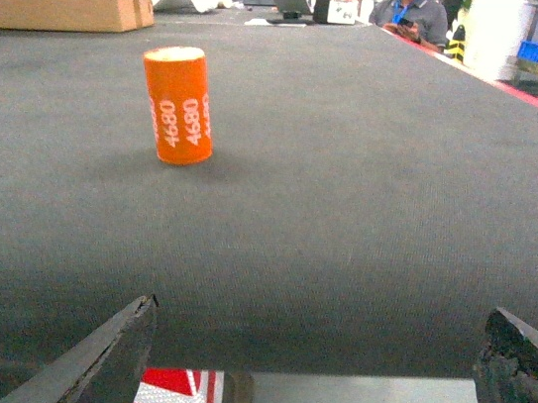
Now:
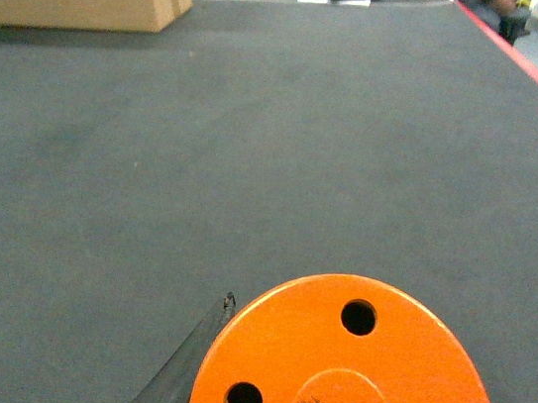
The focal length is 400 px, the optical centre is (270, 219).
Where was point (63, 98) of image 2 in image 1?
[33, 53]
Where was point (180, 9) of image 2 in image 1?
[142, 21]
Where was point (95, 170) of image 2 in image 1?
[53, 74]
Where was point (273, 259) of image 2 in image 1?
hidden
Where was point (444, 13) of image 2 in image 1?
[365, 29]
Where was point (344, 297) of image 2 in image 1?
moved
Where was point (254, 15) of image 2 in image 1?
[206, 28]
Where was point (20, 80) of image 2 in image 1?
out of view
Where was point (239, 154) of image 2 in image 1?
hidden
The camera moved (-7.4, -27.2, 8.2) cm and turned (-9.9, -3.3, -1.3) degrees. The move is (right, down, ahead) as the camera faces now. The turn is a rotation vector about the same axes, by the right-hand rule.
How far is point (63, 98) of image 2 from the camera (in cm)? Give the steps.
Match in image 1: (33, 53)
Lens distortion: small
Without the rotation = (33, 53) rotated by (9.9, 3.3, 1.3) degrees = (48, -33)
Shift in y = -33 − 98 = -131 px
Pixels from centre = -33 − 219 = -252 px
Depth = (focal length × move down − pixels from centre × move ahead) ÷ shift = (400 × (-27.2) − (-252) × 8.2) ÷ (-131) = (-10880 − (-2066.4)) ÷ (-131) = -8813.6 ÷ (-131) = 67.3 cm
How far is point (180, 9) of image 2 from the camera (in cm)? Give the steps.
Match in image 1: (142, 21)
Lens distortion: small
Without the rotation = (142, 21) rotated by (9.9, 3.3, 1.3) degrees = (160, -73)
Shift in y = -73 − 9 = -82 px
Pixels from centre = -73 − 219 = -292 px
Depth = (focal length × move down − pixels from centre × move ahead) ÷ shift = (400 × (-27.2) − (-292) × 8.2) ÷ (-82) = (-10880 − (-2394.4)) ÷ (-82) = -8485.6 ÷ (-82) = 103.5 cm
